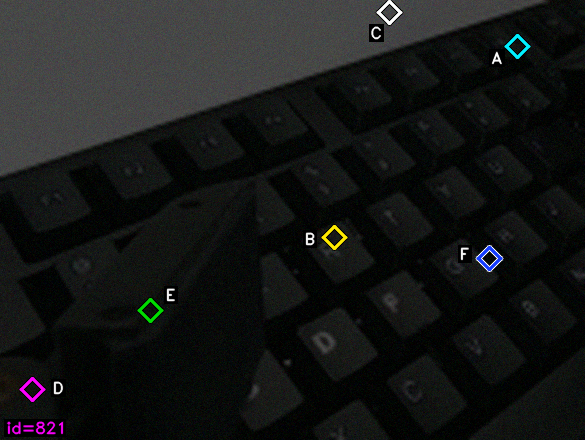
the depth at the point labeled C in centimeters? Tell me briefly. Somewhere near 27.6 cm.
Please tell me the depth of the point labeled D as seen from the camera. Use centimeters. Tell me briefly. 7.0 cm or so.
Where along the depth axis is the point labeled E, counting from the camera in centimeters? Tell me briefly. About 7.3 cm from the camera.
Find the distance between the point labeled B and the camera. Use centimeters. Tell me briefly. Roughly 17.8 cm.
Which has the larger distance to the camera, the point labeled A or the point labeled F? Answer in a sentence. The point labeled A lies farther out.
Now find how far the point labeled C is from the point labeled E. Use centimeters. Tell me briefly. About 22.6 cm.
